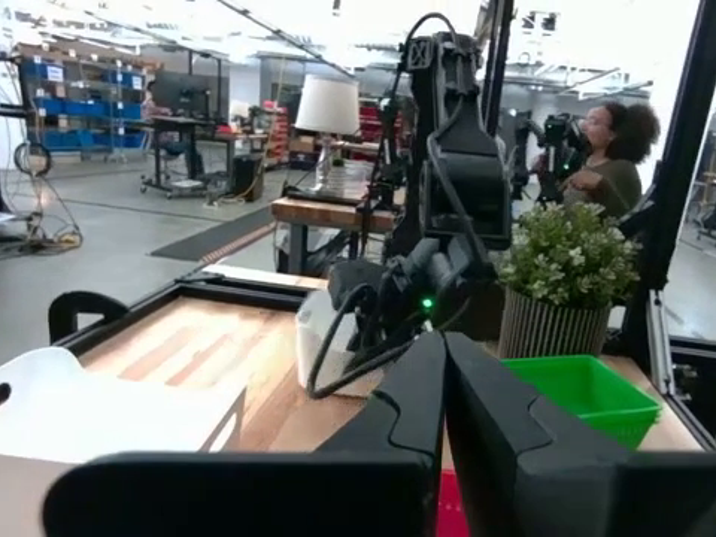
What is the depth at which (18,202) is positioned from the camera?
4.217 m

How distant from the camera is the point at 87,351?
0.632 metres

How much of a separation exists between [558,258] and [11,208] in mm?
4634

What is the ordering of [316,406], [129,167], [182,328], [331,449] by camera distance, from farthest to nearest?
[129,167] > [182,328] > [316,406] > [331,449]

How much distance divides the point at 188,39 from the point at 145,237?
232.3 centimetres

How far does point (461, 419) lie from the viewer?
0.083m

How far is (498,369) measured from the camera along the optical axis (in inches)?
3.20

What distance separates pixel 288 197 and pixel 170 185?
13.096 ft

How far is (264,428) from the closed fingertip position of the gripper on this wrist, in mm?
434

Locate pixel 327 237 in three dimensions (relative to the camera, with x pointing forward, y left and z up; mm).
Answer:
(2324, 138, 144)

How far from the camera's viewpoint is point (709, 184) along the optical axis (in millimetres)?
4535

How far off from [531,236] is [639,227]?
0.212 metres

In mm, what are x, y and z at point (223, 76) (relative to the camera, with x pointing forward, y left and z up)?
(5191, 1391, 1997)

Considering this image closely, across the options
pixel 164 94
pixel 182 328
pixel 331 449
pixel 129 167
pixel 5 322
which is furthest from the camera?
pixel 129 167

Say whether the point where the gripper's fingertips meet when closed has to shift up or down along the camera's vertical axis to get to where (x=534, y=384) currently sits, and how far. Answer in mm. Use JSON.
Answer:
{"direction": "down", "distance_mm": 110}

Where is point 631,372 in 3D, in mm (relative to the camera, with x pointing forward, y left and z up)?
(655, -394, -149)

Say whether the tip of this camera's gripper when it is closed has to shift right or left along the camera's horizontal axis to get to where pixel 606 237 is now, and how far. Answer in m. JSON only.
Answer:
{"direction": "right", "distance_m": 0.281}

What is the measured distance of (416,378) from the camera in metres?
0.079

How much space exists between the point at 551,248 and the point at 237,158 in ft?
17.035

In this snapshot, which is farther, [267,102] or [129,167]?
[129,167]

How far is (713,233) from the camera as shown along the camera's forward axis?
4617 mm

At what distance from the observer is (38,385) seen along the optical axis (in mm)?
447

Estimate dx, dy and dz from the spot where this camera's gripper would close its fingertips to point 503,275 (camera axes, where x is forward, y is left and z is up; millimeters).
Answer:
(496, -166, 11)

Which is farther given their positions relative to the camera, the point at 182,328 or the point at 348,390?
the point at 182,328

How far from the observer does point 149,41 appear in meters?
5.207

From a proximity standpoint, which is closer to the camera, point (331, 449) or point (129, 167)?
point (331, 449)

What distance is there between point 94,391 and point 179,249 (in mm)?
3620
